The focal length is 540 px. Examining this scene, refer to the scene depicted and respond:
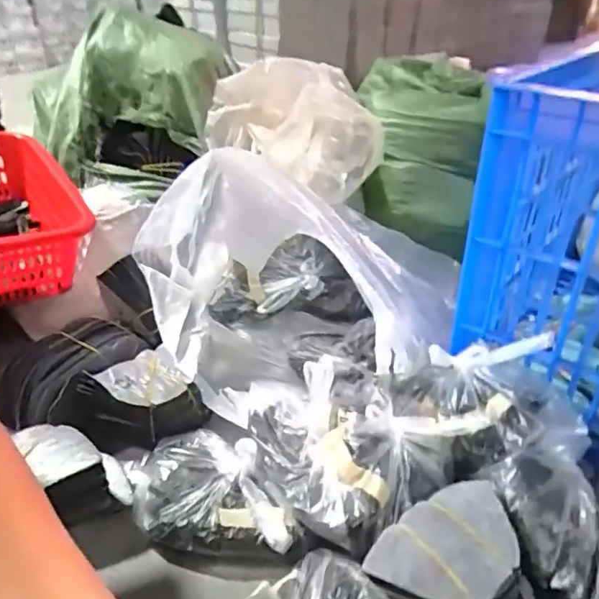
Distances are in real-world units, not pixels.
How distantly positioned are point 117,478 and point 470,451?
40.9 cm

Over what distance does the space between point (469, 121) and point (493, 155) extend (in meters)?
0.405

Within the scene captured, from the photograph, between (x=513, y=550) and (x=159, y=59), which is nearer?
(x=513, y=550)

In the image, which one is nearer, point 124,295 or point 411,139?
point 124,295

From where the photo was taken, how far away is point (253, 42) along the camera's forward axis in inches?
70.20

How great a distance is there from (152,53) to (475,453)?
0.958m

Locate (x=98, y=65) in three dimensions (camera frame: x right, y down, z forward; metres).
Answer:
(-0.406, -0.473, 1.087)

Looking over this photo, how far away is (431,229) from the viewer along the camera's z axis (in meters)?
1.032

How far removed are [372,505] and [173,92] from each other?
0.822 metres

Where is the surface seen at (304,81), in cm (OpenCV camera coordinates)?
(0.8, -35.6, 87.4)

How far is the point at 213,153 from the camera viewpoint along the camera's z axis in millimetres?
706

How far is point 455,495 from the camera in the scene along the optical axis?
1.769 feet

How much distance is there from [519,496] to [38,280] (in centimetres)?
68.1

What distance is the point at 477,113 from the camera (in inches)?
37.02

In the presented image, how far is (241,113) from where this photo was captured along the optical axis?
925 millimetres

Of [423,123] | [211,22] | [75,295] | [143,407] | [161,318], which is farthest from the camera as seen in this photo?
[211,22]

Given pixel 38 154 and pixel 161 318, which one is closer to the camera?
pixel 161 318

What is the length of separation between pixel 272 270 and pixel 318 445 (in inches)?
13.71

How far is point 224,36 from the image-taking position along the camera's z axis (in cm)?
183.8

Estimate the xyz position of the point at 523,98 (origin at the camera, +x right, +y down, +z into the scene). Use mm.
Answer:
(213, -191, 510)

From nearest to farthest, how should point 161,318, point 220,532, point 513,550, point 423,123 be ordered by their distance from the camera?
point 513,550
point 220,532
point 161,318
point 423,123

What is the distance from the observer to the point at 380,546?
495mm

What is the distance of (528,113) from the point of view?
0.522m
